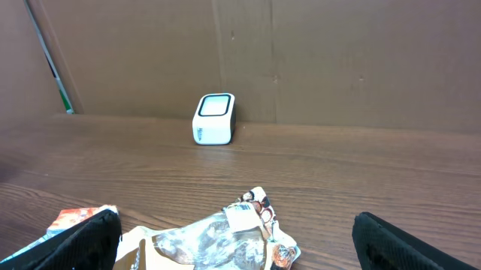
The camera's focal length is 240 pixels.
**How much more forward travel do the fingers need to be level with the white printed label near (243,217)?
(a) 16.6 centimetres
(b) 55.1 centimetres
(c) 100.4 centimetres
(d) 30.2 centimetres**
a

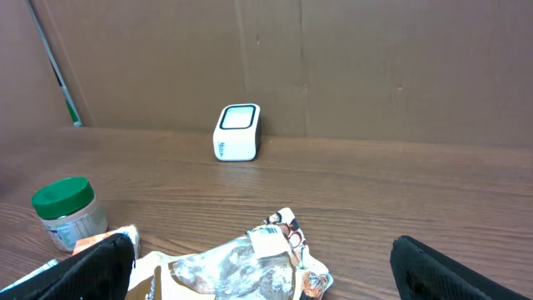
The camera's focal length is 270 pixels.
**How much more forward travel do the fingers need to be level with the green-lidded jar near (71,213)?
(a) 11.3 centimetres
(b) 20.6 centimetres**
b

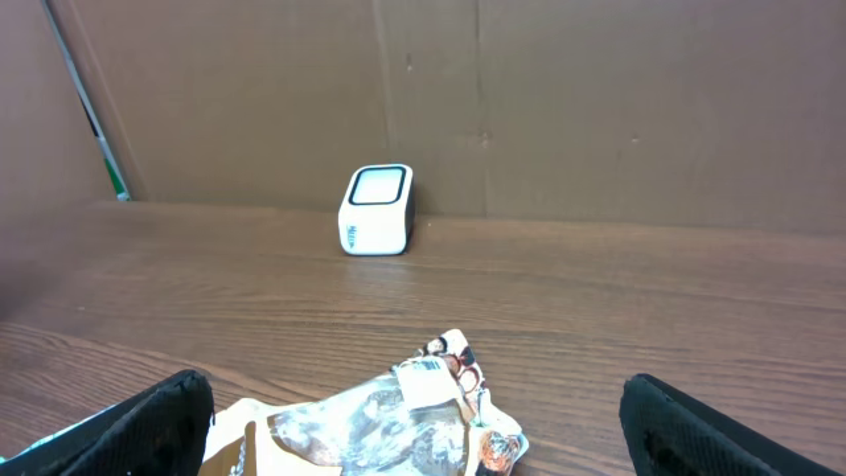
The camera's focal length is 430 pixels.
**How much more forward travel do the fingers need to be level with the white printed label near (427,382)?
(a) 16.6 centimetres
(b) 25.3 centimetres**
a

